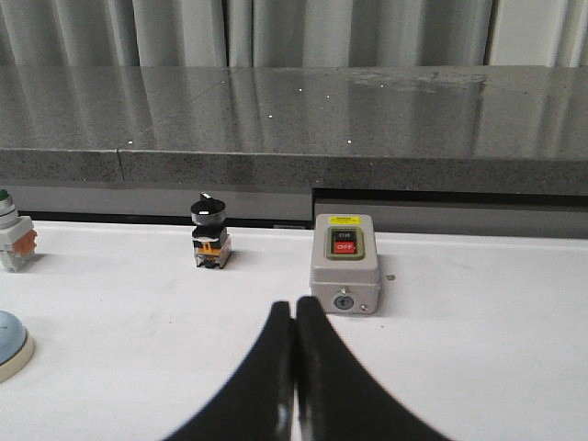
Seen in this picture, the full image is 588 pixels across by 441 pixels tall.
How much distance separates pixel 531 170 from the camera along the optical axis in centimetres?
46.4

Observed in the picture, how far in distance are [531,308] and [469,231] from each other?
0.14 meters

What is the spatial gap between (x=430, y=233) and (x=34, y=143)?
0.48 metres

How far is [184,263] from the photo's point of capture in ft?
1.57

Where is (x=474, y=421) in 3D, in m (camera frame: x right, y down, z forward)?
(0.120, 0.138, 0.299)

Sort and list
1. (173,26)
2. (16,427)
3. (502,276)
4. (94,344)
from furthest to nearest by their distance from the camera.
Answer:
(173,26)
(502,276)
(94,344)
(16,427)

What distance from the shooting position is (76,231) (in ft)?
1.79

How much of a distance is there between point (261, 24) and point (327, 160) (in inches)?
25.77

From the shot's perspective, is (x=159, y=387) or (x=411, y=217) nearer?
(x=159, y=387)

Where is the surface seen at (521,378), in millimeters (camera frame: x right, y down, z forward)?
(167, 122, 330)

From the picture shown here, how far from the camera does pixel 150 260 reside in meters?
0.48

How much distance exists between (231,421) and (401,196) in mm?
474

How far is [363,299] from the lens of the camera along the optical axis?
385 millimetres

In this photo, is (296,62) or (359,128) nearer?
(359,128)

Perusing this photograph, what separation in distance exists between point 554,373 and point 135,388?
1.002 feet

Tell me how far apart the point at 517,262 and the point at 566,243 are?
0.08m

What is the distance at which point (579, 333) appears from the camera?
372 millimetres

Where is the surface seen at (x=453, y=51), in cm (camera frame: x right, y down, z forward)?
(37.1, -36.1, 104.2)

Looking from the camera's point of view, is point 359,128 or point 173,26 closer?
point 359,128

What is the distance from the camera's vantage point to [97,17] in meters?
1.10

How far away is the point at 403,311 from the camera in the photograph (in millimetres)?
399

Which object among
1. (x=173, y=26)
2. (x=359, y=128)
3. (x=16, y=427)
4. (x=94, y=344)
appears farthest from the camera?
(x=173, y=26)

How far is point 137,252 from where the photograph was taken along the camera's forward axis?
49.9 cm
